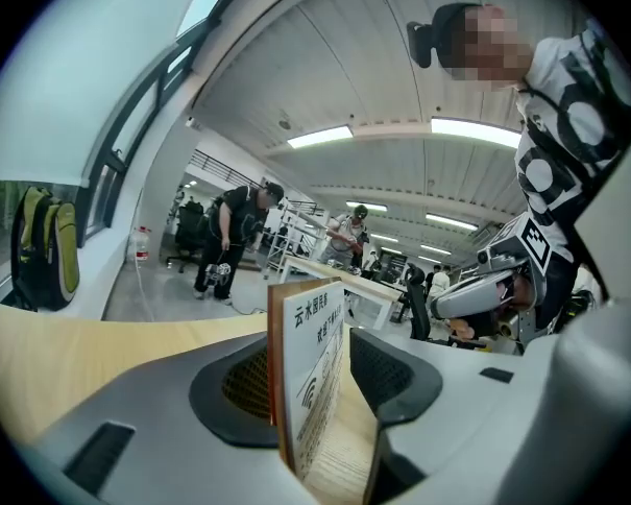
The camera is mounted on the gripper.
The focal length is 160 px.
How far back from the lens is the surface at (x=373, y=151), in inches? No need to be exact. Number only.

95

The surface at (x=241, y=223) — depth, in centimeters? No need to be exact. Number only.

143

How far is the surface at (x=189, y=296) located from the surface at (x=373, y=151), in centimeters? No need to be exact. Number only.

337

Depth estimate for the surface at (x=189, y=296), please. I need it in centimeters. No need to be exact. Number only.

133

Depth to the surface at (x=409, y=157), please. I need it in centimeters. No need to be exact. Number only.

218

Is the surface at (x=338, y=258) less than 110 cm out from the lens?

No

